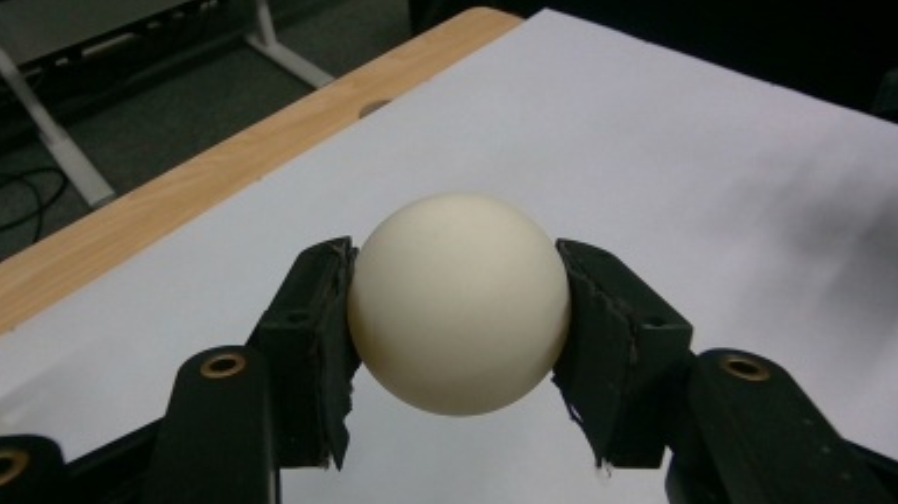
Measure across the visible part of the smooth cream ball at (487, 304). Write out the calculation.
True size ≈ 3.9 cm
Endpoints: (348, 304), (567, 304)
Apparent size = 567 - 348 = 219 px
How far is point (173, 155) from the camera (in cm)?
144.9
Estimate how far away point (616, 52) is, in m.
0.513
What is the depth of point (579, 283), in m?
0.090
